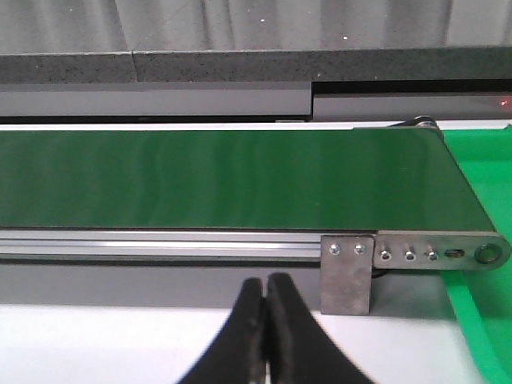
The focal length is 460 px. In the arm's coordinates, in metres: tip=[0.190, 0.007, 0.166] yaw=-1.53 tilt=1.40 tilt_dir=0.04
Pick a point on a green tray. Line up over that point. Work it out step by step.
Green tray: pixel (508, 308)
Spot straight below the gripper: below the image
Error right in the image: about 0.162 m
Error up in the image: about 0.148 m
Image right, in the arm's axes = (cos(yaw), sin(yaw)) = (cos(-1.53), sin(-1.53)) = (0.041, -0.999)
Image up, in the arm's axes = (-sin(yaw), cos(yaw)) = (0.999, 0.041)
Move = error right * image right + error up * image up = 0.162 * (0.041, -0.999) + 0.148 * (0.999, 0.041) = (0.154, -0.156) m
New position = tip + move = (0.190, 0.007) + (0.154, -0.156) = (0.344, -0.149) m
Distance to move = sqrt(0.154^2 + (-0.156)^2) = 0.219 m
Already lined up (within 0.02 m)? 0.219 >= 0.02, so no
